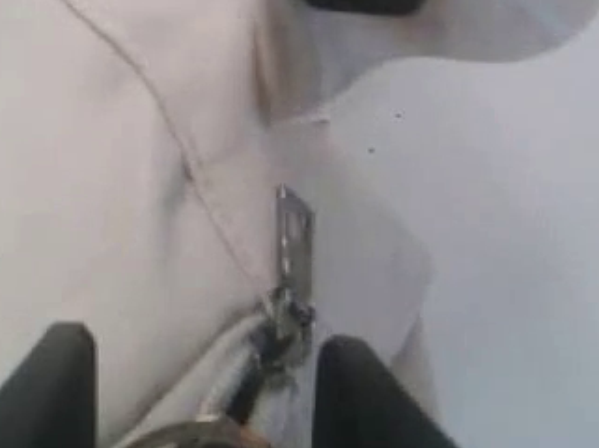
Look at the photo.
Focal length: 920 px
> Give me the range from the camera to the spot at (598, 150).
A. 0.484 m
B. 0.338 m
A. 0.484 m
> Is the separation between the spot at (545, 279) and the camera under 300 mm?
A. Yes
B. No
B. No
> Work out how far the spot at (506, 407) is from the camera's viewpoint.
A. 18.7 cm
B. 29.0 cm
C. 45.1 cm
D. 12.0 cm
C. 45.1 cm
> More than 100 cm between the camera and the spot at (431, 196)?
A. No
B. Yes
A. No
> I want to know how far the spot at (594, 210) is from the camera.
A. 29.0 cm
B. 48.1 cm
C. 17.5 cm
B. 48.1 cm
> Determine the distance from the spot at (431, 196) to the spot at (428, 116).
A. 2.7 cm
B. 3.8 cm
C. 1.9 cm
B. 3.8 cm
